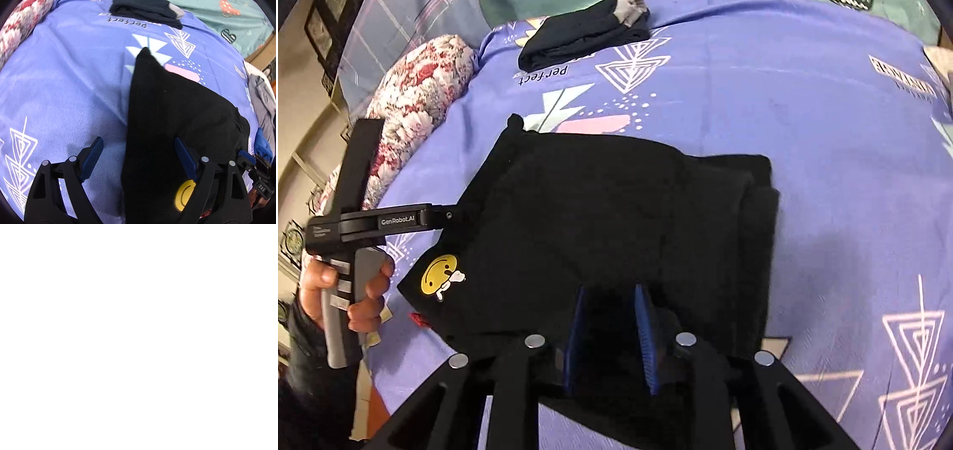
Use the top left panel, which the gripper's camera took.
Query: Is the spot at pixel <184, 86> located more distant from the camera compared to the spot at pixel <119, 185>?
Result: Yes
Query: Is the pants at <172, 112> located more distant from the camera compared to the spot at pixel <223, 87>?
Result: No
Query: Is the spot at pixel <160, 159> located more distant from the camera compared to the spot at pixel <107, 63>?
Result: No
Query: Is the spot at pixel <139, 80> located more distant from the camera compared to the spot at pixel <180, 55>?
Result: No
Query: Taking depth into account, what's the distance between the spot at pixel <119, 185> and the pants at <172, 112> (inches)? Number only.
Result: 4.5
